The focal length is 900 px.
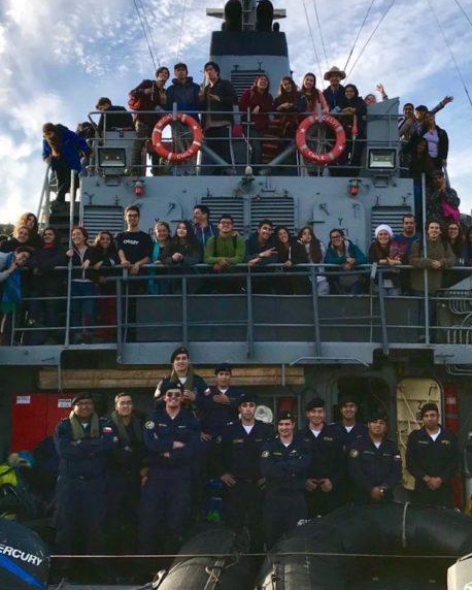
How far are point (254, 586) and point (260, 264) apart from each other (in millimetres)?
3552

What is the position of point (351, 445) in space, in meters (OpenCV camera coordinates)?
(0.96, 1.23, 7.53)

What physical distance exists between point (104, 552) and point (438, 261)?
13.8 ft

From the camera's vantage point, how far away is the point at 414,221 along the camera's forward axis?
10457 millimetres

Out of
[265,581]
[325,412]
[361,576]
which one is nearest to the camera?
[265,581]

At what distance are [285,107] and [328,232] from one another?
5.67 feet

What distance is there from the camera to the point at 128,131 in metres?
11.6

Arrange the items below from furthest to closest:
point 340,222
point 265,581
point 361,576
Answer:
1. point 340,222
2. point 361,576
3. point 265,581

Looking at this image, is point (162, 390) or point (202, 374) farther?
point (202, 374)

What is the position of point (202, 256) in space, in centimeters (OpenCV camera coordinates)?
(-35, -41, 935)

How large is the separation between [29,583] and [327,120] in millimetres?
7729

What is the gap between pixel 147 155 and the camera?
11.4 meters

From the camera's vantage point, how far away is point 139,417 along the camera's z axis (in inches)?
322

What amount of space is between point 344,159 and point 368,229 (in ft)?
3.88

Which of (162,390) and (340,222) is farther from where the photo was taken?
(340,222)

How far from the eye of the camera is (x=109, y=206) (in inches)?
421

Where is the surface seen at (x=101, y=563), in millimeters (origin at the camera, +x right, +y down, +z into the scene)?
(-1075, 2138, 7359)

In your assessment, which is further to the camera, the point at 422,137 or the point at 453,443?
the point at 422,137

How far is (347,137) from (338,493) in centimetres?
521

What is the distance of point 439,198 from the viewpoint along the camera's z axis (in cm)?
1154

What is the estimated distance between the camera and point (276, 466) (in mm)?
7125

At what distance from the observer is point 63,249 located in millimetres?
9450

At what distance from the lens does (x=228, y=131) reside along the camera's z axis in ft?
38.8
